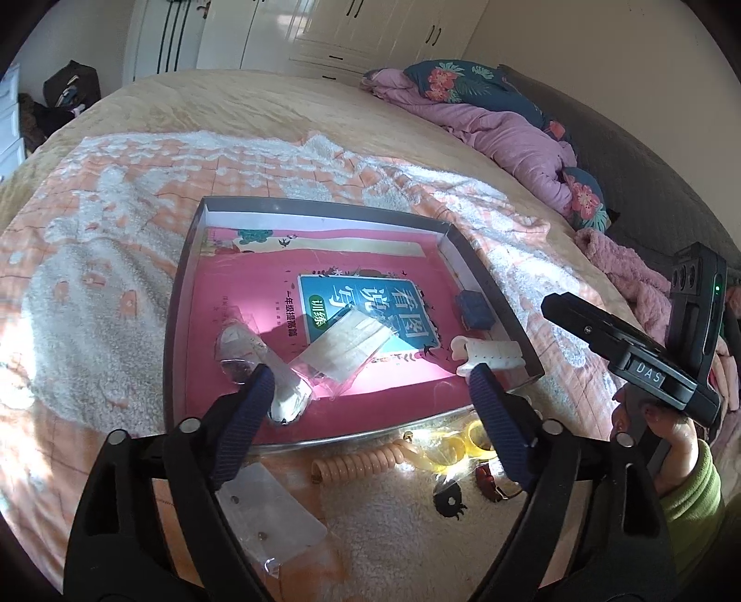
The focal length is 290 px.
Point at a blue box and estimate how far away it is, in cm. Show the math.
Pixel: (473, 308)
Edges: (464, 289), (484, 330)
Size in pixels = √((484 − 464)² + (330 − 289)²) = 46 px
True size ≈ 4.8 cm
Distance from the camera = focal length × true size / size in pixels = 290 × 4.8 / 46 = 30.3 cm
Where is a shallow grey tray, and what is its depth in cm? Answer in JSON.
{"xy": [491, 283], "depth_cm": 30.7}
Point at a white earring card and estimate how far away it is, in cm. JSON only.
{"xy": [486, 354], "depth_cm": 22.1}
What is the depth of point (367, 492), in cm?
15.5
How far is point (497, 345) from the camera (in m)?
0.233
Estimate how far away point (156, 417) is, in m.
0.136
